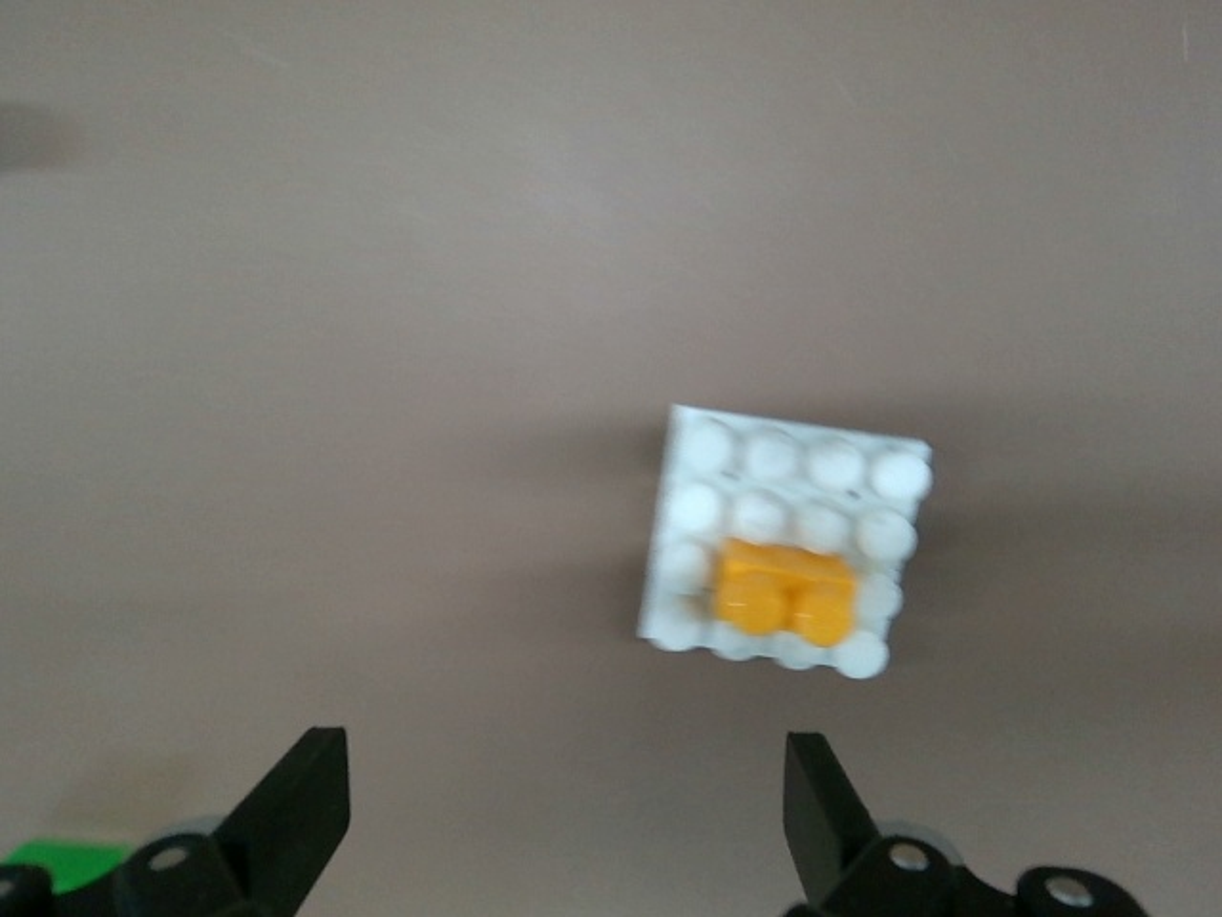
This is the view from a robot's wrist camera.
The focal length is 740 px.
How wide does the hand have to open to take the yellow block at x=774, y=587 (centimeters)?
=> 4.2 centimeters
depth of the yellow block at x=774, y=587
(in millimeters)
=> 341 millimeters
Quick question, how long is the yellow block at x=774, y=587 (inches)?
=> 2.5 inches
